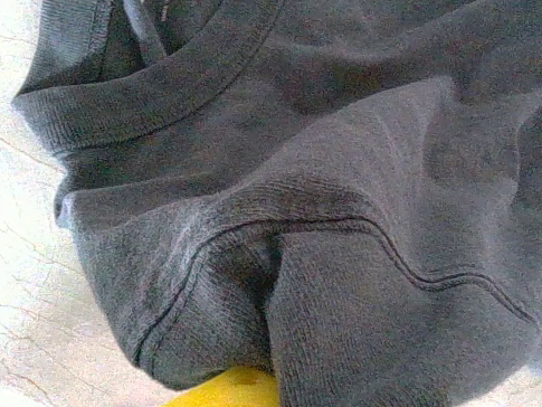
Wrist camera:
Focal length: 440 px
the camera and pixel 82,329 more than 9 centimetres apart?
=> Yes
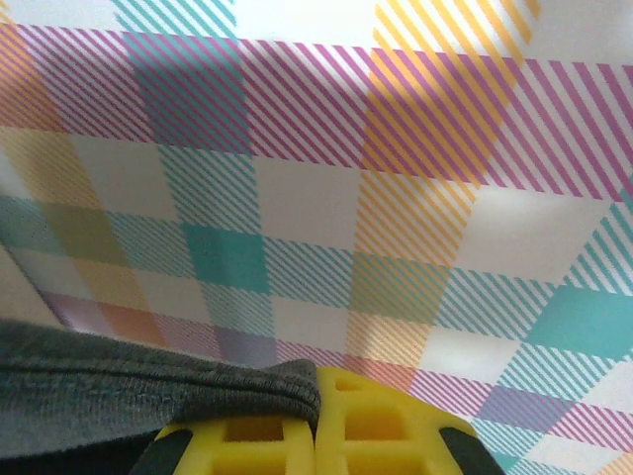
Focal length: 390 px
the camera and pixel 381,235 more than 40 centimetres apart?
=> No
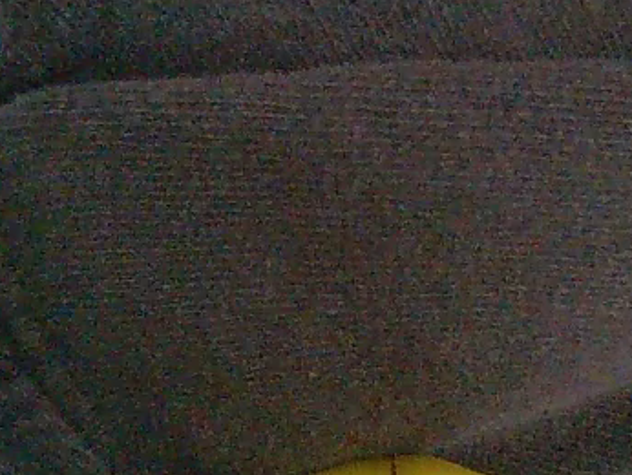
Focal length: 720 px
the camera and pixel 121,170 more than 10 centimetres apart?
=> No
